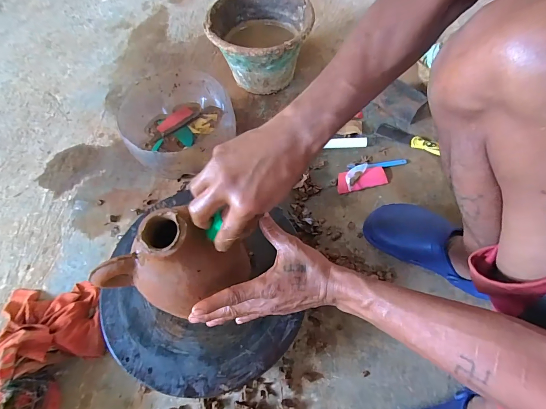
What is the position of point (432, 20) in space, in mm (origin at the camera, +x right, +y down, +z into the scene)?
(154, -178, 295)

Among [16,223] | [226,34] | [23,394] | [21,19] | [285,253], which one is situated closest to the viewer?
[285,253]

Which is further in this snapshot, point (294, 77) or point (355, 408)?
point (294, 77)

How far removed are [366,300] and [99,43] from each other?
3.684 ft

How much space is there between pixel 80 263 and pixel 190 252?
0.417m

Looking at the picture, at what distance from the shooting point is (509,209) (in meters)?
0.286

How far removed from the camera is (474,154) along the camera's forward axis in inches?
10.71

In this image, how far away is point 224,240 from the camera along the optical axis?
0.333 m

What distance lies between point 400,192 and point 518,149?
1.431 ft

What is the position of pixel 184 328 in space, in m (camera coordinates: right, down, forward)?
(-0.137, 0.193, 0.476)

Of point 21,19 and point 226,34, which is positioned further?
point 21,19

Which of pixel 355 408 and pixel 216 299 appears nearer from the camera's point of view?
pixel 216 299

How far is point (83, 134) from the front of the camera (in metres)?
0.795

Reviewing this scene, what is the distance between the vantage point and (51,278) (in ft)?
2.029

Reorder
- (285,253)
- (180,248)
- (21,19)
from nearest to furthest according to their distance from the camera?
(180,248) < (285,253) < (21,19)

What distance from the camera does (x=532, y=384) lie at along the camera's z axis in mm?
247

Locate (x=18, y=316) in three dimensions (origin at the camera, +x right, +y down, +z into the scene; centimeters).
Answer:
(-46.5, 20.5, 56.3)

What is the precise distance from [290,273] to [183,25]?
0.974 meters

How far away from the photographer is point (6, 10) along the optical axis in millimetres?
1140

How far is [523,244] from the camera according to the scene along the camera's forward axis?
30.6cm

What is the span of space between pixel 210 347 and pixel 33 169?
64.4 cm

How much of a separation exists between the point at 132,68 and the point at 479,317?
102.9cm

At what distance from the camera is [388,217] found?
1.902 feet
